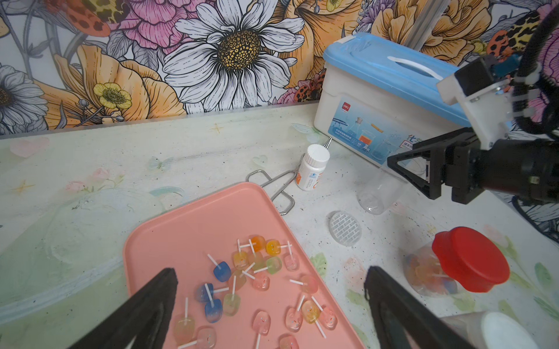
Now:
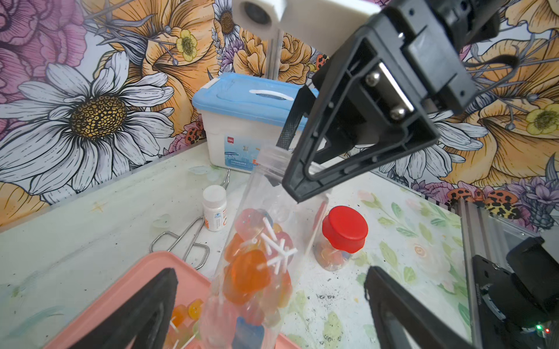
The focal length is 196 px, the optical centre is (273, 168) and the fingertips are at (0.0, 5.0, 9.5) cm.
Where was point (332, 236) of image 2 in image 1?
[446, 258]
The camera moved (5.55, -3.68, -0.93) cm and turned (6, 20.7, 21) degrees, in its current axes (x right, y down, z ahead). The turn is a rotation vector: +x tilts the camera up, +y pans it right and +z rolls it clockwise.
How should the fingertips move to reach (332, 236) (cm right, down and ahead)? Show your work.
Match in image 1: (446, 258)
Lens distortion: small
Without the rotation = (446, 258) rotated by (-6, -20.7, -21) degrees = (370, 215)
Shift in x = 370 − 332 = 38 px
Pixels from centre = 370 − 273 = 97 px
Depth = (focal length × move right − pixels from centre × move ahead) ÷ shift = (196 × 5.55 − 97 × (-0.93)) ÷ 38 = (1087.8 − (-90.21)) ÷ 38 = 1178.01 ÷ 38 = 31.0 cm
Right of the camera ≈ 9.3 cm
Down from the camera ≈ 10.1 cm
From the fingertips = (right, down, depth) − fingertips = (9.3, 10.1, 31.0) − (0.0, 5.0, 9.5) = (9.3, 5.1, 21.5) cm
Would closing now pinch that exact spot? no
